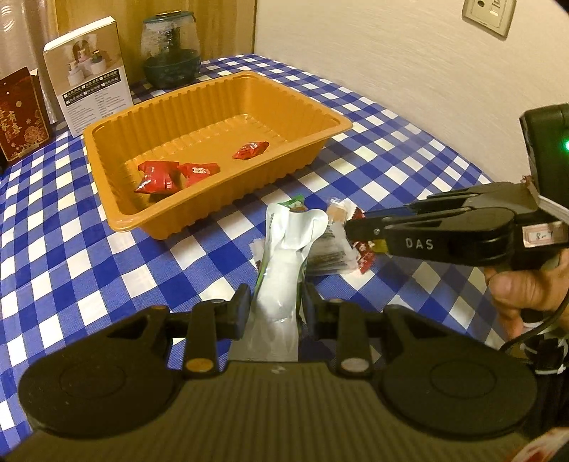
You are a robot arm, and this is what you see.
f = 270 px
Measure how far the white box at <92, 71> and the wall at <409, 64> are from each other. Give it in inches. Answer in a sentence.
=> The Euclidean distance from the white box at <92, 71> to the wall at <409, 64> measures 22.1 in.
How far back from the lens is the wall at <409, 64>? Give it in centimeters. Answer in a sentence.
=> The wall at <409, 64> appears at a camera distance of 38.4 cm.
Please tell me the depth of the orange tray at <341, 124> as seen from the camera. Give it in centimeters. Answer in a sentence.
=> From where the picture was taken, the orange tray at <341, 124> is about 28.2 cm away.
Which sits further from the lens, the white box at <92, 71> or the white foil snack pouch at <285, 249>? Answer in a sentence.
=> In this photo, of the white foil snack pouch at <285, 249> and the white box at <92, 71>, the more distant one is the white box.
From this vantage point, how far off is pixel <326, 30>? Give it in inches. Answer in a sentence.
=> Along the camera's viewing axis, pixel <326, 30> is 18.3 in out.
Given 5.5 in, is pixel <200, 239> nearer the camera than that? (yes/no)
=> no
